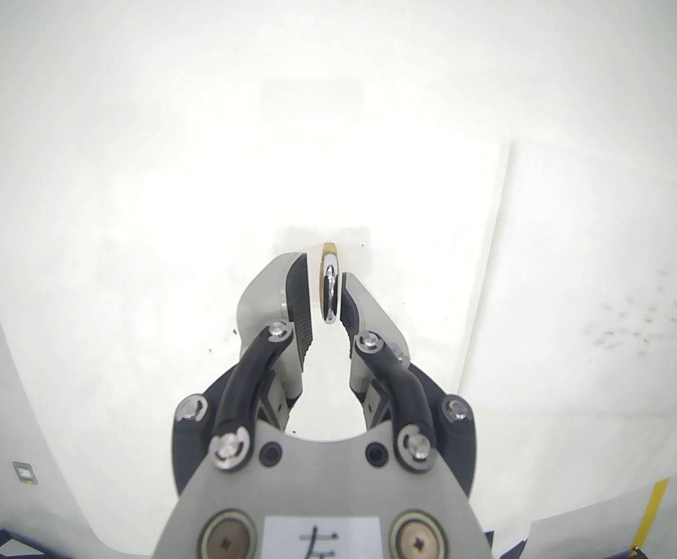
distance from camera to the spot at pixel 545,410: 20 cm.
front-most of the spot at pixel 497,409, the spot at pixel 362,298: The spot at pixel 362,298.
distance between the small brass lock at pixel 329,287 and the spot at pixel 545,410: 22 cm.
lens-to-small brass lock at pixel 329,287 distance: 12 cm.
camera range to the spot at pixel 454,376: 20 cm.
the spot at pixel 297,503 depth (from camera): 5 cm.
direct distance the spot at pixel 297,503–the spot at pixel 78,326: 23 cm.
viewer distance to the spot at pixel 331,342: 19 cm.
